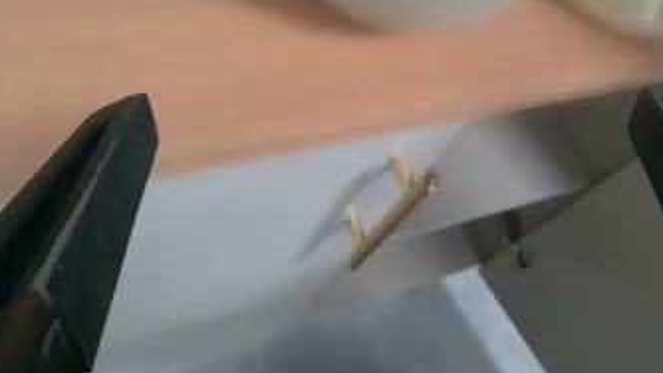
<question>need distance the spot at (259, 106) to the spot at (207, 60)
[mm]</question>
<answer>Close to 31 mm.</answer>
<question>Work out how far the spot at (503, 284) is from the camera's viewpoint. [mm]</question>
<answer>1043 mm, roughly.</answer>
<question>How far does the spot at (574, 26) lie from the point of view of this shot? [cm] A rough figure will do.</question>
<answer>38 cm.</answer>
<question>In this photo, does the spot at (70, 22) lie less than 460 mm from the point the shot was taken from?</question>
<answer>Yep.</answer>
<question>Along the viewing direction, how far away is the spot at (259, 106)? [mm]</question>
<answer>Approximately 287 mm.</answer>
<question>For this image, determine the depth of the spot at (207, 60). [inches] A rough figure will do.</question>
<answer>Maybe 11 in.</answer>
